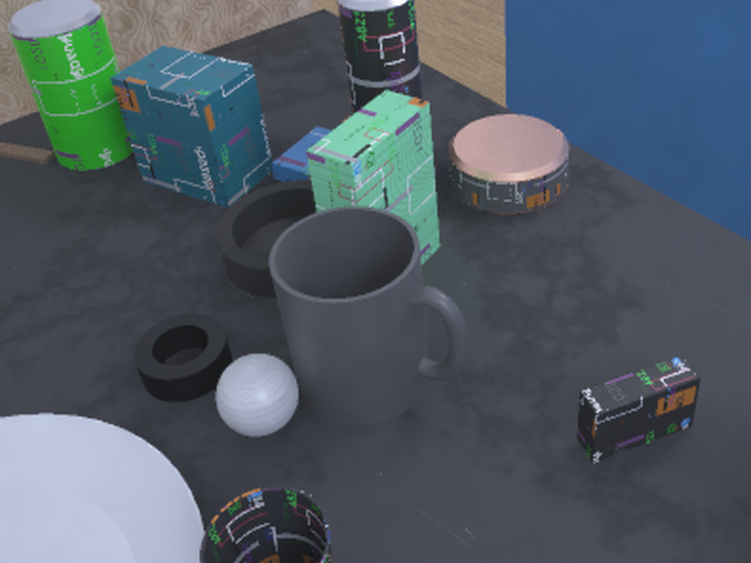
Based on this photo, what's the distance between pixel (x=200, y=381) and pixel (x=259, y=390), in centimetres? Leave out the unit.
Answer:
6.0
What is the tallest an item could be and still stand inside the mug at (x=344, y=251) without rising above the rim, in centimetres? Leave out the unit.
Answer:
8.6
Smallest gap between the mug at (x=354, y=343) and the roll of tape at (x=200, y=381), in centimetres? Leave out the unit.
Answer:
4.2
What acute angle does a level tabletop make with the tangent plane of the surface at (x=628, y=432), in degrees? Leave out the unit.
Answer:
90
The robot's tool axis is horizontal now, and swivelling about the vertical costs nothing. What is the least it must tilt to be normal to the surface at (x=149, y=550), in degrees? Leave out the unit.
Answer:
69
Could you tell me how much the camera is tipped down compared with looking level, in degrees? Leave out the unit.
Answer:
41
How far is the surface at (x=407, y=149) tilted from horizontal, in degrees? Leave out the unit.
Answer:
90
